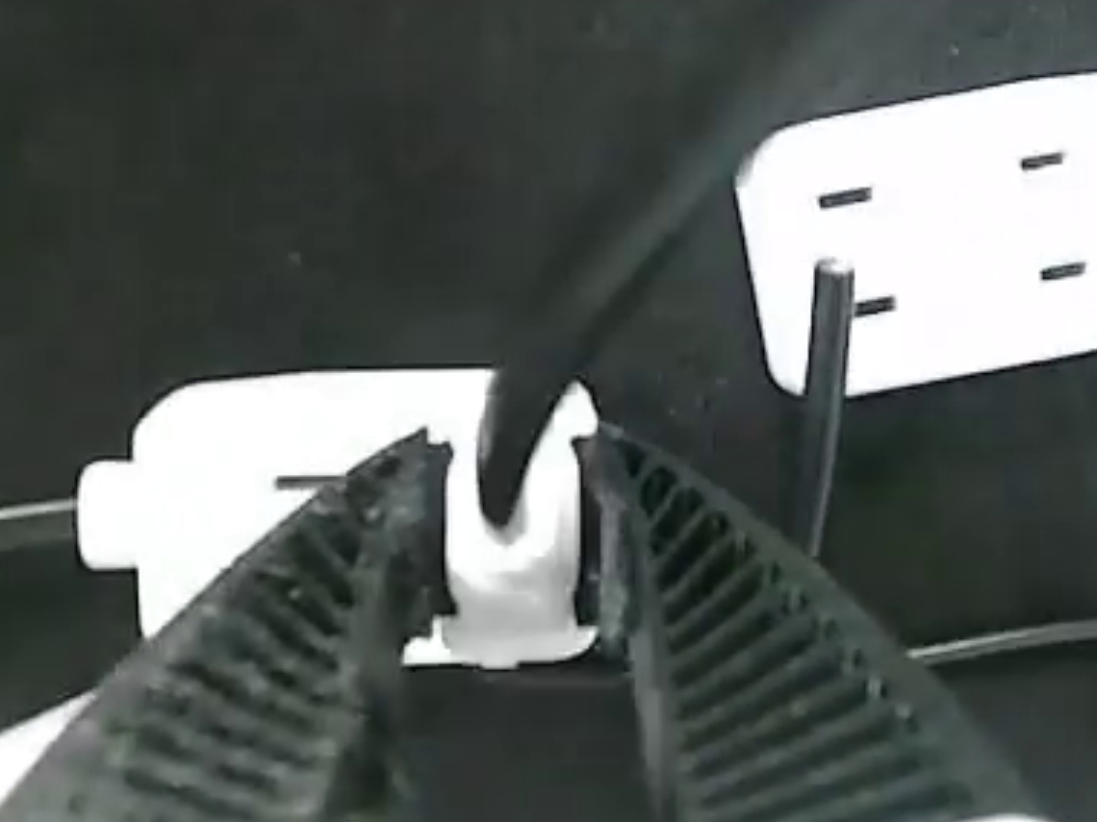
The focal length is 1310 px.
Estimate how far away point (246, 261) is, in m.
0.159
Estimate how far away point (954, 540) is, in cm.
15.7
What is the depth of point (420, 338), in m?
0.158
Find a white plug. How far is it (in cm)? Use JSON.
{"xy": [1023, 223], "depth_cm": 13.9}
